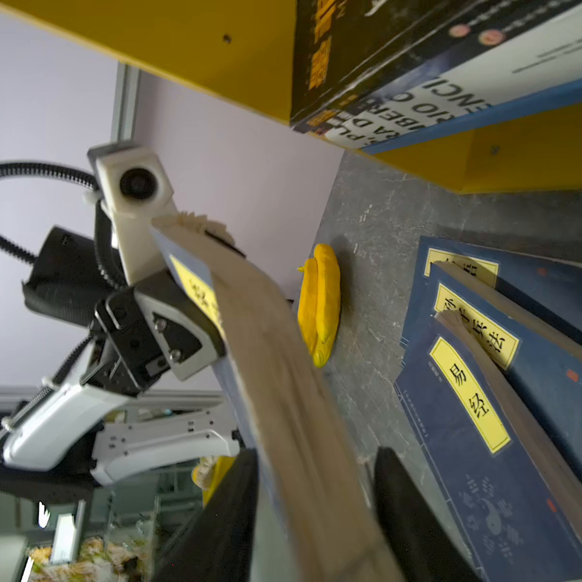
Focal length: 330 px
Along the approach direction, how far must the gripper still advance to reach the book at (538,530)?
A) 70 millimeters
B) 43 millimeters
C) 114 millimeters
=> A) 70 millimeters
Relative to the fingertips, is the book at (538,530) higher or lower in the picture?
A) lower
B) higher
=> A) lower
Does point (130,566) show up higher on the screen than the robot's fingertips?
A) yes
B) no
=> B) no
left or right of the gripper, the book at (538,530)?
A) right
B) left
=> A) right
